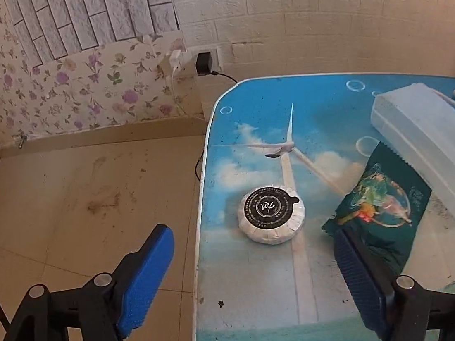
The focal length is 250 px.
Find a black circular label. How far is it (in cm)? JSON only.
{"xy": [267, 208], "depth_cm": 14.3}
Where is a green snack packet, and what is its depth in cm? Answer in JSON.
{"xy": [385, 208], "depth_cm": 12.7}
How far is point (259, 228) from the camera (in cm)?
13.6
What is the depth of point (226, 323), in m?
0.110
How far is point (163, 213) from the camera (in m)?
0.793
